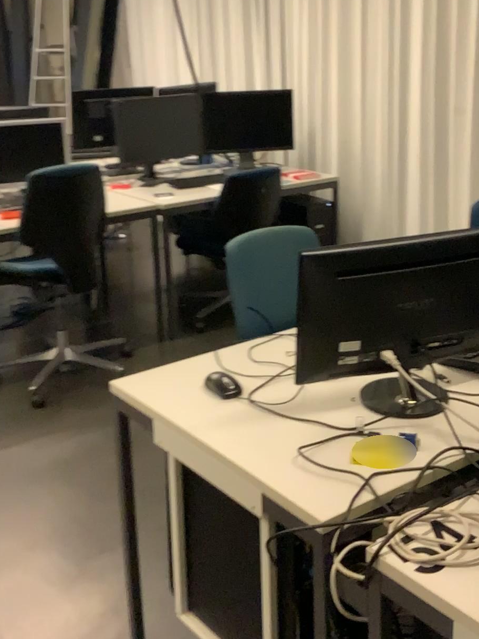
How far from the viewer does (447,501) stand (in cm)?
152

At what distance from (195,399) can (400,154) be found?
10.3 ft

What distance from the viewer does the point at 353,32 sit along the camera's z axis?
4.69m

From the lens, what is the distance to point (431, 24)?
429 cm

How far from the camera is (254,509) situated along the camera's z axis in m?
1.60

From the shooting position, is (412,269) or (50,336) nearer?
(412,269)

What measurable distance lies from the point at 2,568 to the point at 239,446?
1.23 metres

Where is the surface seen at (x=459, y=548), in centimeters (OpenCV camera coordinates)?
(35, 36, 136)

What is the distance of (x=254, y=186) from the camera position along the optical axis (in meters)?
4.54

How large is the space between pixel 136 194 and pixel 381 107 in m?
1.47

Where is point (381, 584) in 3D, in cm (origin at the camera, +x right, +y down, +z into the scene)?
(23, 43, 141)

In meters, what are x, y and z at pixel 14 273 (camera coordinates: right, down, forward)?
(-1.04, -0.22, 3.97)

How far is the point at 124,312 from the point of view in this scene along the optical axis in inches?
175

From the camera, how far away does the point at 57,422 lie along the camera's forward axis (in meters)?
3.57

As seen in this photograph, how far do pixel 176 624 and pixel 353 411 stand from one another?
0.87m

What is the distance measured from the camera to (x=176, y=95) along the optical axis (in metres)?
4.91

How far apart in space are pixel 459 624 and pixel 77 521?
1.84 m

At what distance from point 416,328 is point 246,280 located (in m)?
0.87

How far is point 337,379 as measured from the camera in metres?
1.96
